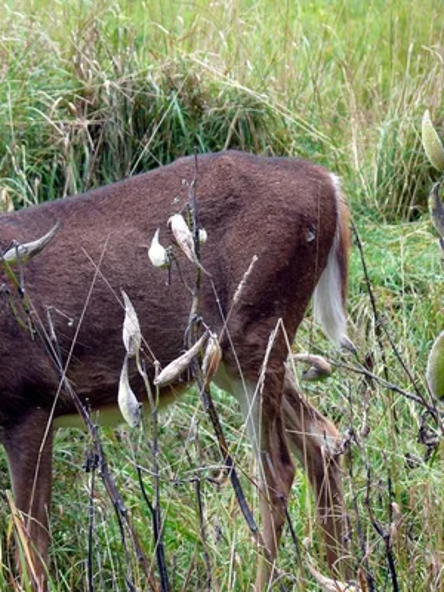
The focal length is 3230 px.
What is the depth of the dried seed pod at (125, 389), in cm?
510.5
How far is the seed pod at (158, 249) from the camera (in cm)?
548.4
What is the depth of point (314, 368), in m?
6.406
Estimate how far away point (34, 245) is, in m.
6.098
